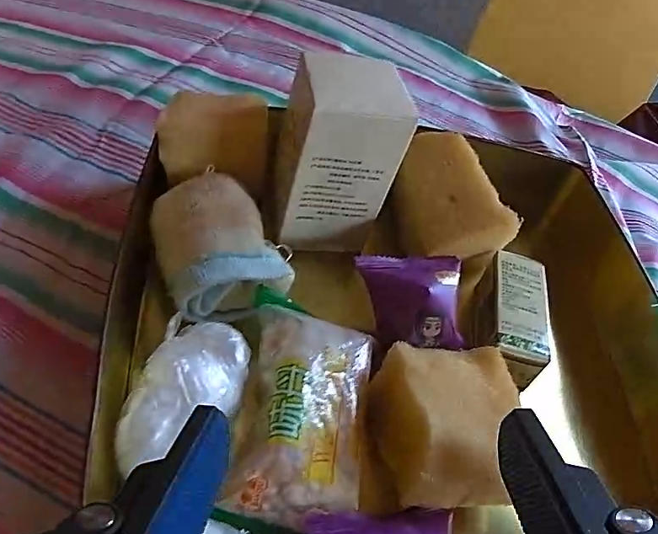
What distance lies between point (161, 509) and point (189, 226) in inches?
6.30

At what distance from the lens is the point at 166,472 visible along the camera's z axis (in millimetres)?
92

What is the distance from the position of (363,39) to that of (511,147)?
22.4 centimetres

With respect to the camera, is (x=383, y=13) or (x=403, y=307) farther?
(x=383, y=13)

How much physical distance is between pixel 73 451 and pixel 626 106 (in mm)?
1077

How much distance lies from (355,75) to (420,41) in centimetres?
28.7

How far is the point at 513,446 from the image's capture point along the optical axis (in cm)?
10.5

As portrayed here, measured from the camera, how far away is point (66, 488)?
0.580 ft

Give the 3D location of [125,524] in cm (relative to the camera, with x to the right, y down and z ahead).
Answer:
(-3.6, 4.4, 7.6)

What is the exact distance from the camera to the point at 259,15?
0.460 metres

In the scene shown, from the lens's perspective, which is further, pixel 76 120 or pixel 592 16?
pixel 592 16

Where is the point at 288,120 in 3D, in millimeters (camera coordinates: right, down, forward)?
(-21, -73, 252)

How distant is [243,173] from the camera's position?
0.883 ft

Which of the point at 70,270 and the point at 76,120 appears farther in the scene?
the point at 76,120

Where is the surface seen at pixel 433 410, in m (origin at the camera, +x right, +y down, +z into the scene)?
(0.039, 0.054, 0.186)

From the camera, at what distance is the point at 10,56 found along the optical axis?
0.356 metres

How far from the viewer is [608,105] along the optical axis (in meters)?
0.901

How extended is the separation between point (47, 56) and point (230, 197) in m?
0.268

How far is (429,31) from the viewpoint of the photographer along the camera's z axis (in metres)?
0.917

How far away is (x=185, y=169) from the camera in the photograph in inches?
10.13

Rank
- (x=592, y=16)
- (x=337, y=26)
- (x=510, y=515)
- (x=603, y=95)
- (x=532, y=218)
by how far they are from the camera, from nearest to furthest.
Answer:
1. (x=510, y=515)
2. (x=532, y=218)
3. (x=337, y=26)
4. (x=592, y=16)
5. (x=603, y=95)

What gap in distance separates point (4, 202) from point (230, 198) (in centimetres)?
14.6

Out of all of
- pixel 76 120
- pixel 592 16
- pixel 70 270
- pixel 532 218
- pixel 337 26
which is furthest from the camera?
pixel 592 16
